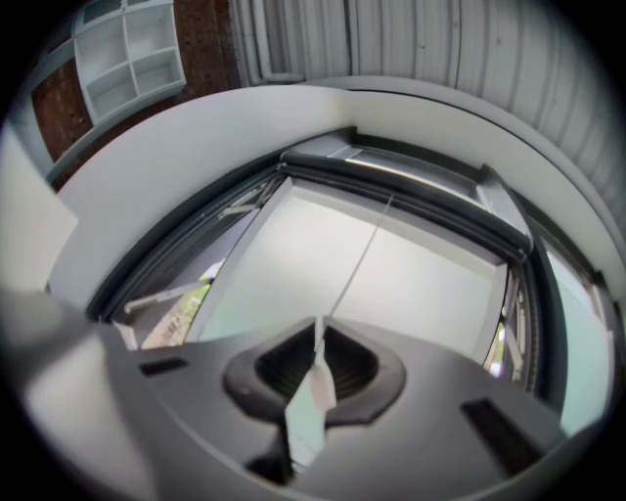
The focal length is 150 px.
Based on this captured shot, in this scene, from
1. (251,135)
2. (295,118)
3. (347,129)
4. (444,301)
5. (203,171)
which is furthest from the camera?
(347,129)

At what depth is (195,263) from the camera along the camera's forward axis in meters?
0.406

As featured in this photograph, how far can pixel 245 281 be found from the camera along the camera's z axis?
1.524ft

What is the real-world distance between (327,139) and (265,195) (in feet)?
1.574

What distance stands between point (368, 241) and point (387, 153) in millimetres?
799

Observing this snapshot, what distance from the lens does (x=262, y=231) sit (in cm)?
52.5

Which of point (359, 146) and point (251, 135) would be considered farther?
point (359, 146)

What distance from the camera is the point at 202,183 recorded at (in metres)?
0.361

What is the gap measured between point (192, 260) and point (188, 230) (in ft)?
0.428

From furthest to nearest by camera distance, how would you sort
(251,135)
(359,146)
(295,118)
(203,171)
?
1. (359,146)
2. (295,118)
3. (251,135)
4. (203,171)

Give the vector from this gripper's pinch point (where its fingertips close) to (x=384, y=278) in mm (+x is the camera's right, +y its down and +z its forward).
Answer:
(188, 31, 254)

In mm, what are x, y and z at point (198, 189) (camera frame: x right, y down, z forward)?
(-353, -171, 357)

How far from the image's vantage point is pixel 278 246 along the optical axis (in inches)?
18.99

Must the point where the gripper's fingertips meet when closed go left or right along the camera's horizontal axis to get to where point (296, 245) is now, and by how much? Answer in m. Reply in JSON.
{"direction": "left", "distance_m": 0.053}

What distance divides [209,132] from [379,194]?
508 millimetres

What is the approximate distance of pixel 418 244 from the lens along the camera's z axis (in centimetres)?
36.8

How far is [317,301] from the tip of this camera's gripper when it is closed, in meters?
0.292

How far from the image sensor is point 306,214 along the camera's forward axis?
0.502 metres

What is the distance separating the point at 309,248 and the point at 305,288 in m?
0.122

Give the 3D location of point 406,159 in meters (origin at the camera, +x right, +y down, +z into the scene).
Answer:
(0.582, -0.561, 0.777)

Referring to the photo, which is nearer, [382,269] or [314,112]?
[382,269]

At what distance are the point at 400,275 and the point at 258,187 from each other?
505 millimetres

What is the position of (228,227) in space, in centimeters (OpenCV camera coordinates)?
(-30.2, -6.5, 46.5)

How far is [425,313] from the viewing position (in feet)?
0.983

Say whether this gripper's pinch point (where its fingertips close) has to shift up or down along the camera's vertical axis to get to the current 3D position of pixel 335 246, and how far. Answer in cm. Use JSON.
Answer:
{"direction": "up", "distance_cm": 5.4}

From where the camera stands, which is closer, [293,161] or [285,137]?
[293,161]

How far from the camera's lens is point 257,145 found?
0.451 meters
